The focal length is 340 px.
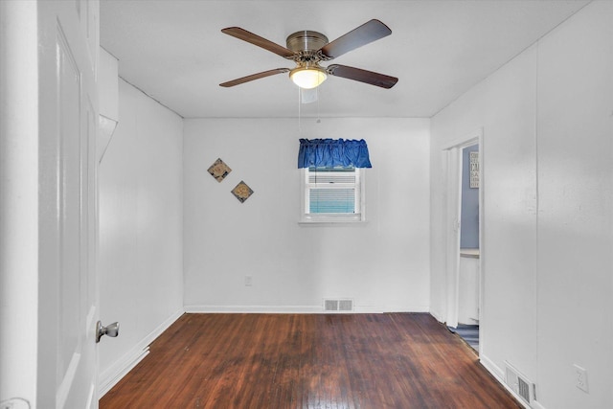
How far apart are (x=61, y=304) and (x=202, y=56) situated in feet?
7.45

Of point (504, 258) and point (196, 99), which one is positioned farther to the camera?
point (196, 99)

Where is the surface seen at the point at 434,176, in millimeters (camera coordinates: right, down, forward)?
(1533, -333, 4051)

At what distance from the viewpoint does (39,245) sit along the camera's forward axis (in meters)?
0.45

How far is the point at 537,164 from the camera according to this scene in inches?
86.4

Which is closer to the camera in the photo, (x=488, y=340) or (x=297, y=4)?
(x=297, y=4)

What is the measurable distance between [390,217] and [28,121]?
13.3ft

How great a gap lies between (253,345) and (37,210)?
314 cm

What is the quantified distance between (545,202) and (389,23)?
147 cm

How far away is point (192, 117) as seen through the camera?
423 cm

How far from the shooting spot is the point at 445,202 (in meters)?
3.81

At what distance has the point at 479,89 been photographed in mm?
2957

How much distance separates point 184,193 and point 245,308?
164cm

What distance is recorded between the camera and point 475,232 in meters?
4.50

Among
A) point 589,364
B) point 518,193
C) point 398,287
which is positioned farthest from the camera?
point 398,287

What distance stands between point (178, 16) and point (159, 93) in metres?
1.50

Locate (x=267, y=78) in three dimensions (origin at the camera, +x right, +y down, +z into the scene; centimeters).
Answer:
(-33, -108, 289)

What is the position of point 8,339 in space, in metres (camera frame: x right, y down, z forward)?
(-0.37, 0.17, 0.42)

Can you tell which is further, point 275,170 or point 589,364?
point 275,170

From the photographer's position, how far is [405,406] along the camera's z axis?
7.45 feet

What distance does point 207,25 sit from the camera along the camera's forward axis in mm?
2033

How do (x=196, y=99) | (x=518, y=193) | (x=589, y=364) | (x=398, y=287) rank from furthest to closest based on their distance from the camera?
(x=398, y=287) → (x=196, y=99) → (x=518, y=193) → (x=589, y=364)

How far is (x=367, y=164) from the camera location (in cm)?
409
